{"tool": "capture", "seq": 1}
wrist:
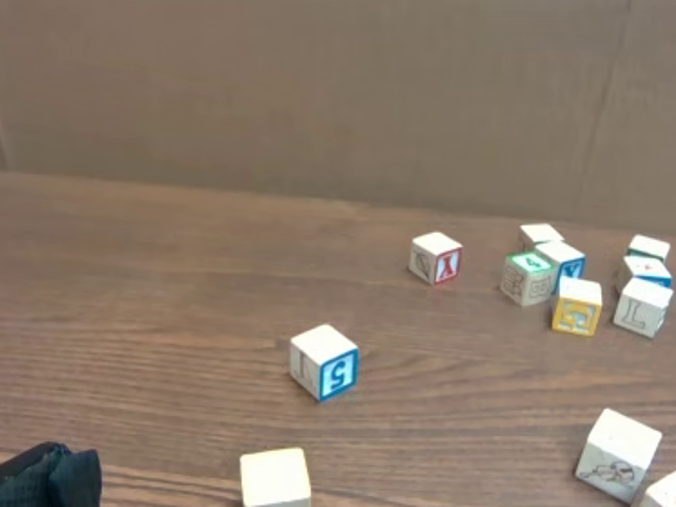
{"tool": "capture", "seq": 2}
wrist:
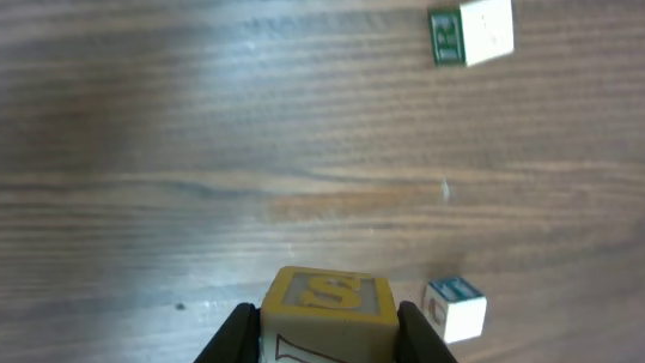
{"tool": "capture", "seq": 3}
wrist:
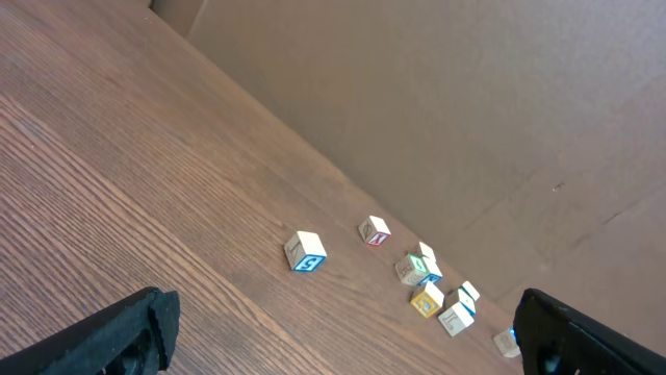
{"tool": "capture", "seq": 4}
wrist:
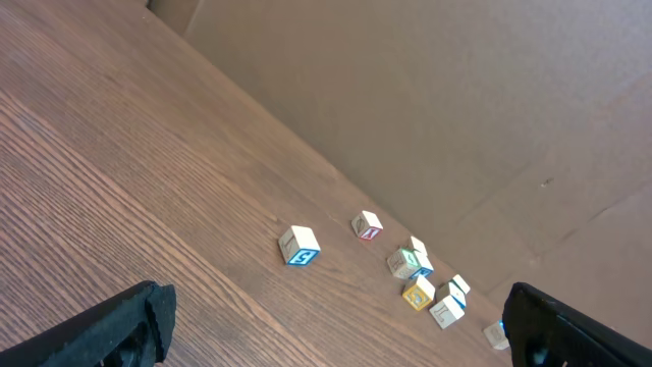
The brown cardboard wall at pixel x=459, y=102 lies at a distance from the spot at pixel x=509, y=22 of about 0.135 m.
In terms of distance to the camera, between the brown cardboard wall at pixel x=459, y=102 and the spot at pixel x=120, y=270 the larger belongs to the brown cardboard wall at pixel x=459, y=102.
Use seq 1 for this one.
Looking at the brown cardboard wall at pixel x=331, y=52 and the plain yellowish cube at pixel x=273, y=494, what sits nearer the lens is the plain yellowish cube.
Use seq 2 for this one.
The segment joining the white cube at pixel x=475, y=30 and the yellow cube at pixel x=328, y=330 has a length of 0.183 m.
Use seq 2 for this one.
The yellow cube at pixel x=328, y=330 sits 0.079 m from the camera.
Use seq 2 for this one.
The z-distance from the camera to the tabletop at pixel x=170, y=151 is 0.201 m.
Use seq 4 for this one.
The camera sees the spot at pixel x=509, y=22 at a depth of 0.504 m.
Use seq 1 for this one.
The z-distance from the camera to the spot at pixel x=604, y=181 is 0.593 m.
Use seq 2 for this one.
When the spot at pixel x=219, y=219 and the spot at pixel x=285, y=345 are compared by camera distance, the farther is the spot at pixel x=219, y=219.
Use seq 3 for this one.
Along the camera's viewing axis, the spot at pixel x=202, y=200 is 0.349 m out.
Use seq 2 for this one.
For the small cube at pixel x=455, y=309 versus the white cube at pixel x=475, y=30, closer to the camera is the white cube.
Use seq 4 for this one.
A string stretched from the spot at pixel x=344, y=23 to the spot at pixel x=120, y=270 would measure 0.514 m.
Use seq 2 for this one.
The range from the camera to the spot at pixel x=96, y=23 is 0.175 m.
